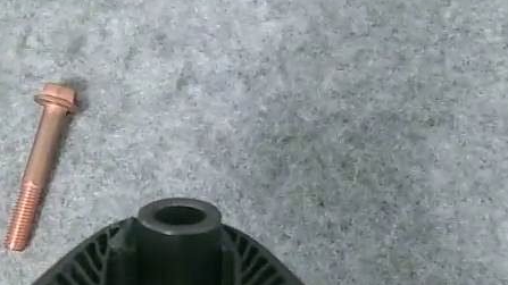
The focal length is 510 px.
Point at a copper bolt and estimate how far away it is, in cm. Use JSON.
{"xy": [57, 100], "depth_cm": 22.8}
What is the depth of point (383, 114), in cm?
22.0
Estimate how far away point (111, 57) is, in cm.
24.8
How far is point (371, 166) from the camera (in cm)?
21.5
